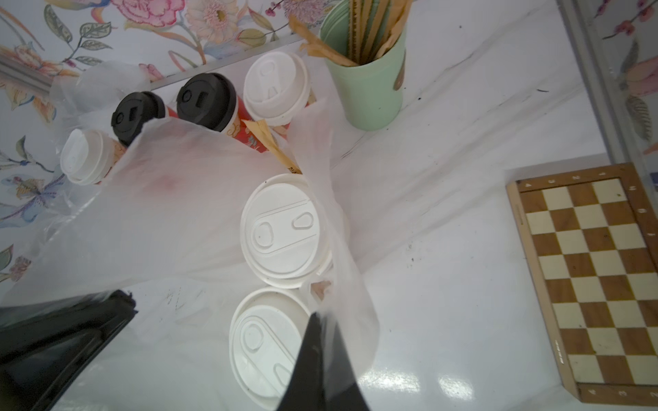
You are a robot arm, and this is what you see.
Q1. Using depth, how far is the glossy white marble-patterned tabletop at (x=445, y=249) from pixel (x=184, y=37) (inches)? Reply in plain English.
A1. About 26.9 in.

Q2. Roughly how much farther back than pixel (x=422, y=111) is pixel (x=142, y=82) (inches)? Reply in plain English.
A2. Around 7.7 in, I think.

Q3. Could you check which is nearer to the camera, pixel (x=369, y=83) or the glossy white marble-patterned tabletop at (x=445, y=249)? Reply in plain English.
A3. Pixel (x=369, y=83) is closer.

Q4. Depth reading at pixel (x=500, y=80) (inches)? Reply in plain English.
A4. Depth: 14.3 in.

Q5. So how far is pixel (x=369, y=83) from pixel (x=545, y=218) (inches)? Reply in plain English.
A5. About 11.0 in apart.

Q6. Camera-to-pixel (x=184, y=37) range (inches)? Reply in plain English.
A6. Somewhere near 21.1 in.

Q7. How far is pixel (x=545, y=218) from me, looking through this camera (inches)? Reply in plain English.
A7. Close to 11.6 in.

